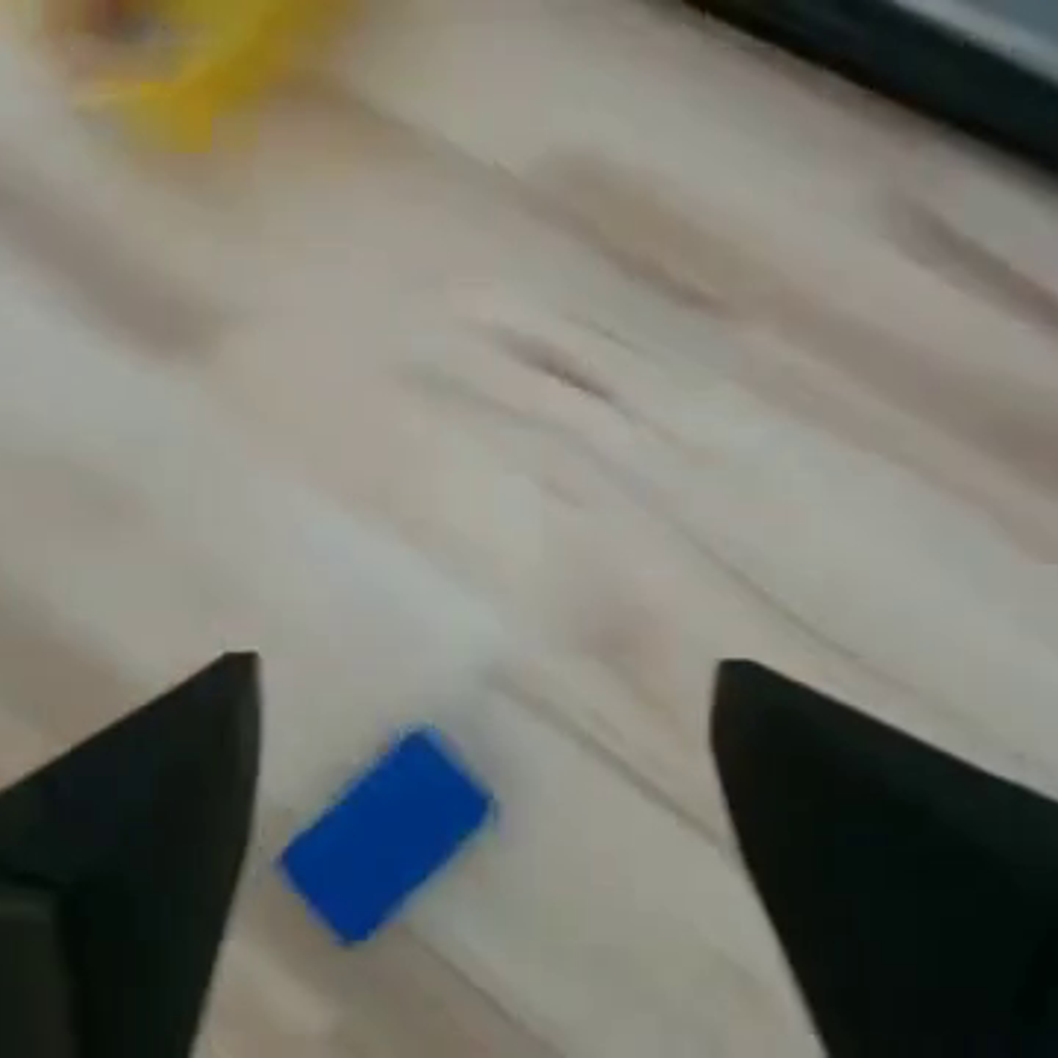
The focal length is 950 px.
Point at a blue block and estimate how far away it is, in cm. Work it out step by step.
Pixel: (383, 839)
Opposite edges: (312, 906), (460, 767)
Span in pixels = √((460 − 312)² + (906 − 767)²) = 203 px
Physical span ≈ 6.1 cm
Distance from the camera = focal length × physical span / span in pixels = 950 × 6.1 / 203 = 28.5 cm
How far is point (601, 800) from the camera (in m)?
0.30
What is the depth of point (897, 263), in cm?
32.5
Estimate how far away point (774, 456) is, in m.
0.32
